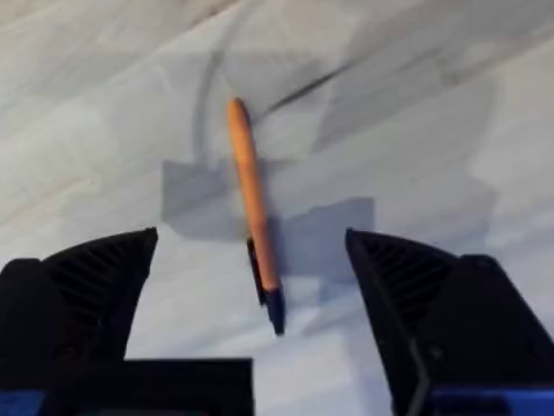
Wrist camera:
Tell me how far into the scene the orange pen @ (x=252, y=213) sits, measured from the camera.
24.9 cm or so.

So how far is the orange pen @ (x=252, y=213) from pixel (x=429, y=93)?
Straight line: 11.8 cm.

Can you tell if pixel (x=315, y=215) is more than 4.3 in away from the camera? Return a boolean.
true

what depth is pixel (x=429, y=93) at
It's roughly 23.2 cm from the lens.

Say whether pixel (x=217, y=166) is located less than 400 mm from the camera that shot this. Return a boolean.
true

